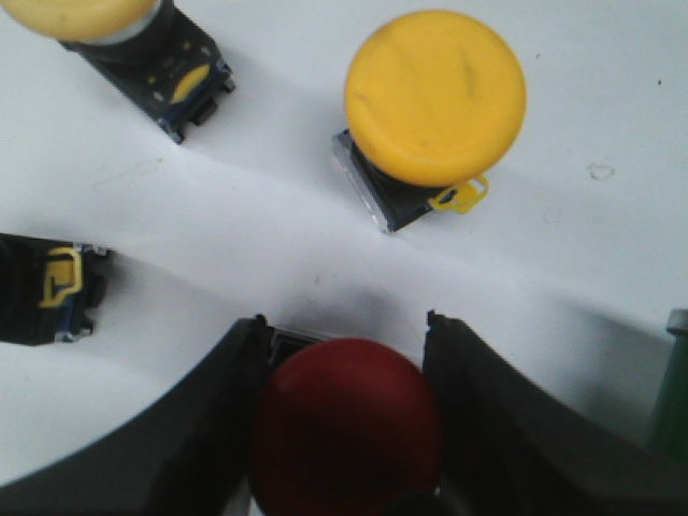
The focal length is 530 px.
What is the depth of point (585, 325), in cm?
17.8
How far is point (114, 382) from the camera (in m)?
0.17
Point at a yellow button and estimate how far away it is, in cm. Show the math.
Position in the image: (435, 91)
Opposite edges: (345, 98), (525, 98)
Apparent span = 525 - 345 = 180 px
Actual span ≈ 3.8 cm
Depth = focal length · actual span / apparent span = 530 · 3.8 / 180 = 11.2 cm
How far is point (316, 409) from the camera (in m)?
0.10
